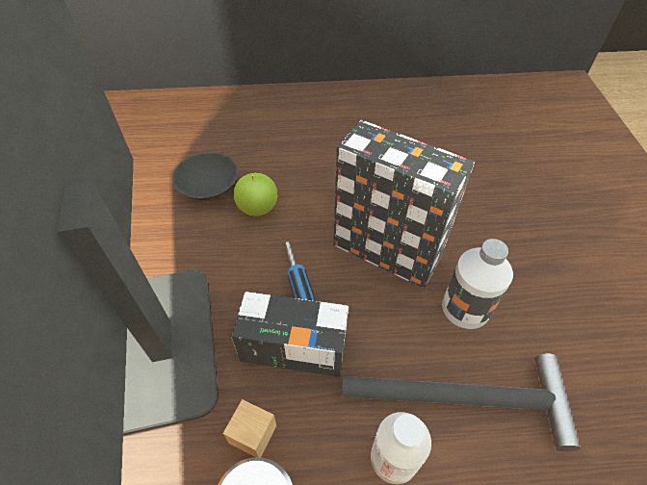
[INFO] the box located at (291, 333) distance from lens: 55 centimetres
[INFO] the surface at (282, 204) distance from lens: 78 centimetres
[INFO] the hammer located at (483, 396) distance from lens: 55 centimetres
